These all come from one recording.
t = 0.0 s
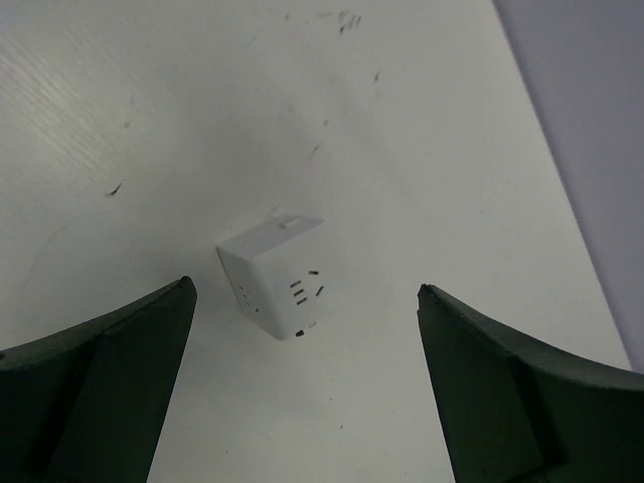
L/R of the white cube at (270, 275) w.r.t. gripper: Left.
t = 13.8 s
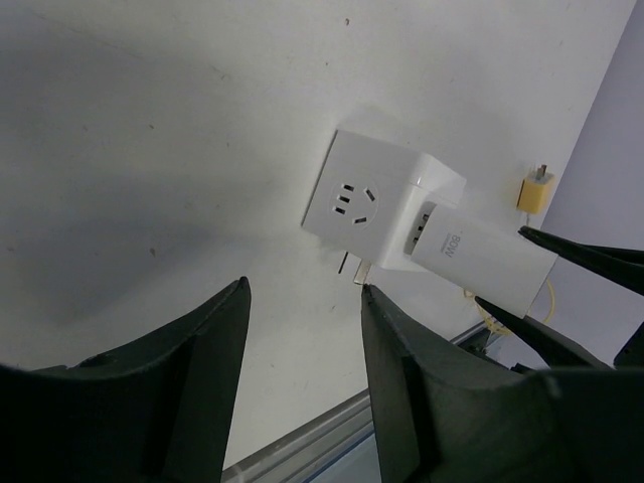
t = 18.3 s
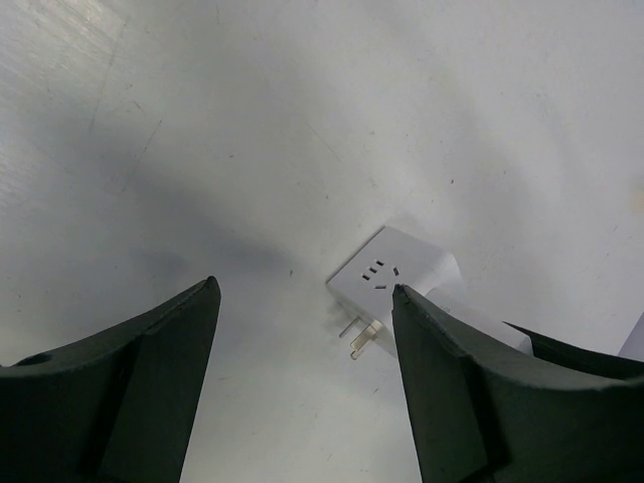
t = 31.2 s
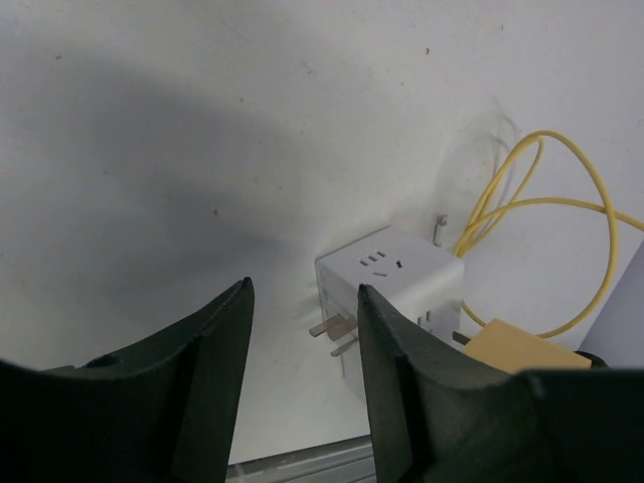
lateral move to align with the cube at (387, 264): Right: 0.041 m.
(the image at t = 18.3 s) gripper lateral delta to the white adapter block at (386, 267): Right: 0.046 m.
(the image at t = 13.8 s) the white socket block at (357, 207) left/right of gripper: Right.
